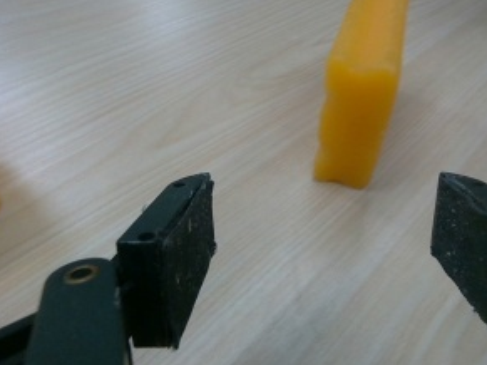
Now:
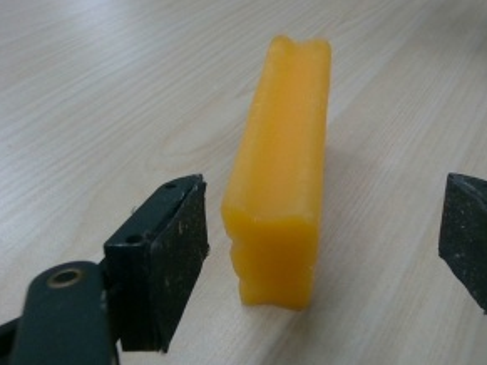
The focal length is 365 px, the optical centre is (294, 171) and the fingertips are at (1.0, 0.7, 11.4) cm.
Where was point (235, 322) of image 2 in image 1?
[306, 191]
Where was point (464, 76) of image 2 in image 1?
out of view
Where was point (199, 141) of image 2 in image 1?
[280, 72]
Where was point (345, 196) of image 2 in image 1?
[403, 122]
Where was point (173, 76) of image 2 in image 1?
[251, 28]
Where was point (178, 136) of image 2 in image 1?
[260, 67]
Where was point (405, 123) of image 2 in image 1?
[462, 78]
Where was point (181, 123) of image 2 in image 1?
[263, 59]
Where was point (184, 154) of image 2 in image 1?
[268, 80]
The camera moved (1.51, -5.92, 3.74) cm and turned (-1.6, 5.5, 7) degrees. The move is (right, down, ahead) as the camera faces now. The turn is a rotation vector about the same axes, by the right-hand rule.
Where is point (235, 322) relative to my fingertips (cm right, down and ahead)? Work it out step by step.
Match in image 1: (306, 191)
Lens distortion: small
Without the rotation = (306, 191) rotated by (1.6, -5.5, -7) degrees = (273, 181)
Shift in y = 181 − 322 = -141 px
Pixels from centre = 181 − 171 = 10 px
Depth = (focal length × move down − pixels from centre × move ahead) ÷ shift = (365 × (-5.92) − 10 × 3.74) ÷ (-141) = (-2160.8 − 37.4) ÷ (-141) = -2198.2 ÷ (-141) = 15.6 cm
Right of the camera = (x − centre x) × depth ÷ focal length = (235 − 294) × 15.6 ÷ 365 = -2.5 cm
Down from the camera = (y − centre y) × depth ÷ focal length = (322 − 171) × 15.6 ÷ 365 = 6.5 cm
Offset = (right, down, depth) − fingertips = (-2.5, 6.5, 15.6) − (1.0, 0.7, 11.4) = (-3.5, 5.8, 4.2) cm
Between the fingers? no
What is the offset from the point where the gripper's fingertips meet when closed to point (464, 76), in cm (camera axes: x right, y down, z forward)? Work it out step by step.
Match in image 1: out of view, so can't triangulate
Estimated depth ≈ 29.0 cm
Right of the camera = (x − centre x) × depth ÷ focal length = (464 − 294) × 29.0 ÷ 365 = 13.5 cm
Down from the camera = (y − centre y) × depth ÷ focal length = (76 − 171) × 29.0 ÷ 365 = -7.5 cm
Offset = (right, down, depth) − fingertips = (13.5, -7.5, 29.0) − (1.0, 0.7, 11.4) = (12.5, -8.2, 17.6) cm
Between the fingers? no
